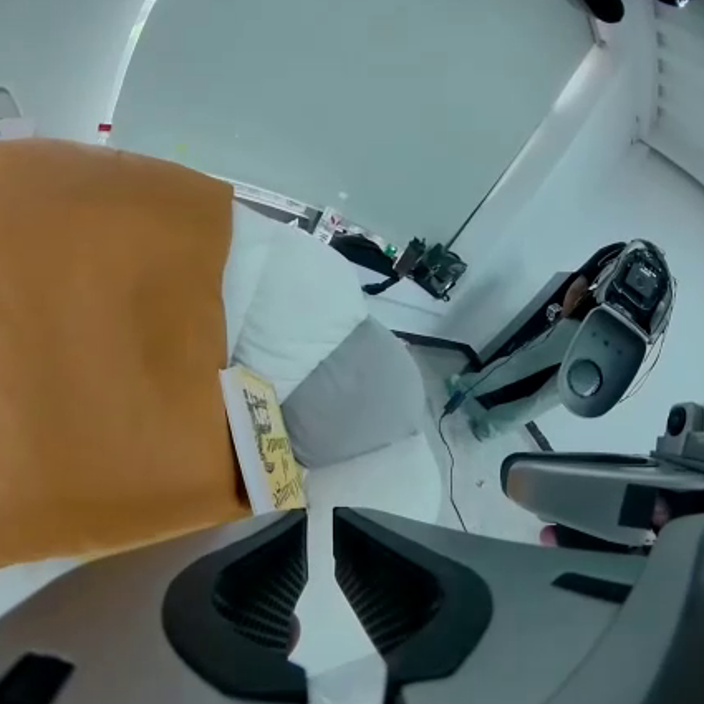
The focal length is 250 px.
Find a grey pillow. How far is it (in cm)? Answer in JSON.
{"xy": [360, 403], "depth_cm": 46.8}
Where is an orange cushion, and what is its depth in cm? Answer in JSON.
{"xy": [95, 323], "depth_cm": 17.8}
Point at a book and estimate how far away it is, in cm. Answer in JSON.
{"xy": [272, 474], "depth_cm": 32.1}
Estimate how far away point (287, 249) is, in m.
0.44
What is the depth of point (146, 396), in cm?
21.6
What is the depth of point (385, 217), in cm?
105.8
